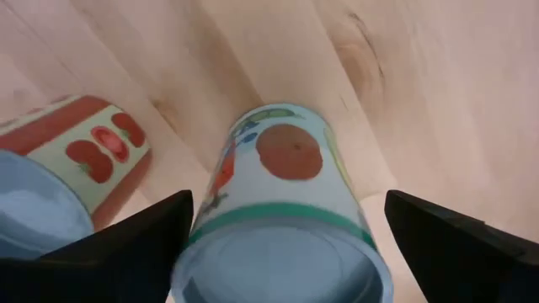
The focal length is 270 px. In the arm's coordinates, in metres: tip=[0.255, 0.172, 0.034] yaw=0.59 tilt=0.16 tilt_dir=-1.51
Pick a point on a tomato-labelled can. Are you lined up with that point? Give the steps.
Tomato-labelled can: at (286, 194)
Going straight down, the gripper lands at: (293, 143)
Error right in the picture ≈ -0.002 m
Error up in the picture ≈ 0.020 m (measured in the arm's xy plane; from this camera angle, the point appears below the landing spot)
Picture right, in the arm's axes = (cos(yaw), sin(yaw)) = (cos(0.59), sin(0.59)) = (0.831, 0.556)
Picture up, in the arm's axes = (-sin(yaw), cos(yaw)) = (-0.556, 0.831)
Move = error right × picture right + error up × picture up = -0.002 × (0.831, 0.556) + 0.020 × (-0.556, 0.831) = (-0.013, 0.016) m
New position = tip + move = (0.255, 0.172) + (-0.013, 0.016) = (0.242, 0.188) m
Length of the move = √((-0.013)² + 0.016²) = 0.021 m
Lined up (within 0.02 m)? 0.021 ≥ 0.02, so no
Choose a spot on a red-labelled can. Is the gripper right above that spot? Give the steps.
Red-labelled can: at (68, 160)
Going straight down, the gripper lands at: (293, 143)
Error right in the picture ≈ -0.086 m
Error up in the picture ≈ 0.017 m (measured in the arm's xy plane; from this camera angle, the point appears below the landing spot)
Picture right, in the arm's axes = (cos(yaw), sin(yaw)) = (cos(0.59), sin(0.59)) = (0.831, 0.556)
Picture up, in the arm's axes = (-sin(yaw), cos(yaw)) = (-0.556, 0.831)
Move = error right × picture right + error up × picture up = -0.086 × (0.831, 0.556) + 0.017 × (-0.556, 0.831) = (-0.081, -0.034) m
New position = tip + move = (0.255, 0.172) + (-0.081, -0.034) = (0.174, 0.138) m
Length of the move = √((-0.081)² + (-0.034)²) = 0.088 m
Lined up (within 0.02 m)? 0.088 ≥ 0.02, so no
